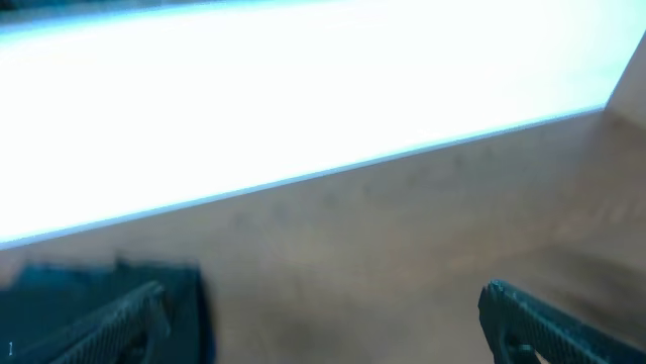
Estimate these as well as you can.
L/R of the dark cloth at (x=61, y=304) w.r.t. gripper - left
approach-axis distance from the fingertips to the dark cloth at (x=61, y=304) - 21.3 cm
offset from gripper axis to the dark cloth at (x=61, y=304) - 31.7 cm to the left, then 23.0 cm down
